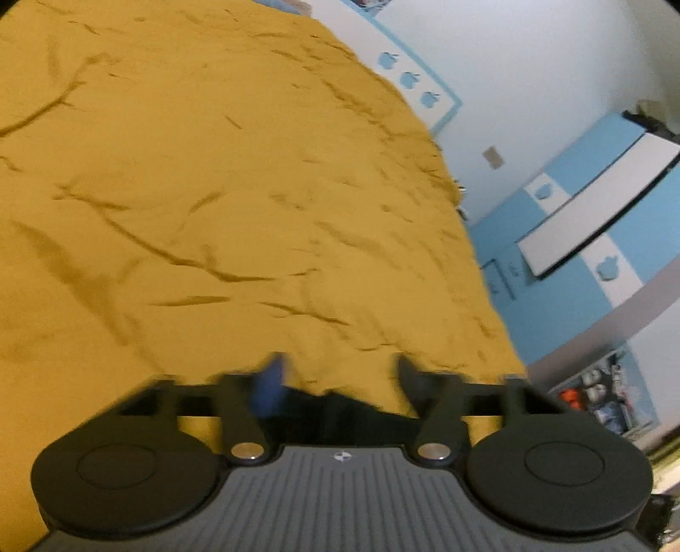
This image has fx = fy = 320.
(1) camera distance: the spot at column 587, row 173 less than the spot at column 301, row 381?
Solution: nope
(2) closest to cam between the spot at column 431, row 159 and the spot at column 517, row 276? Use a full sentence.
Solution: Looking at the spot at column 431, row 159 and the spot at column 517, row 276, the camera sits closer to the spot at column 431, row 159.
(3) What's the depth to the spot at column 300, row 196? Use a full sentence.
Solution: In this image, the depth of the spot at column 300, row 196 is roughly 0.39 m.
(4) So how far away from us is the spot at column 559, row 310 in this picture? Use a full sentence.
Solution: From where the picture was taken, the spot at column 559, row 310 is about 1.39 m away.
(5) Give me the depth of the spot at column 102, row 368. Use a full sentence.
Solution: From the lens, the spot at column 102, row 368 is about 0.12 m away.
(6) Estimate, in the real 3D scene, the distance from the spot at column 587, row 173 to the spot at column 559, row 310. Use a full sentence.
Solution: In the real scene, the spot at column 587, row 173 and the spot at column 559, row 310 are separated by 0.98 m, point to point.
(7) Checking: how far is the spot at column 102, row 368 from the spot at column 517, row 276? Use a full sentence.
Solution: A straight line from the spot at column 102, row 368 to the spot at column 517, row 276 would be 2.02 m long.
